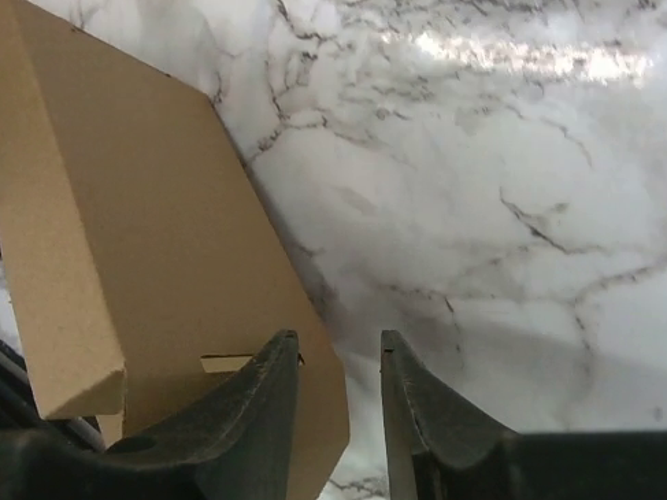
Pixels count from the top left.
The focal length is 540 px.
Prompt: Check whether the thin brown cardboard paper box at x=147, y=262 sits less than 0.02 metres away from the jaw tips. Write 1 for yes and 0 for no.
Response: 0

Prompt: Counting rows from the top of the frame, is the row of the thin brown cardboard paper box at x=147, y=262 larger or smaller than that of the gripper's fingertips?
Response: smaller

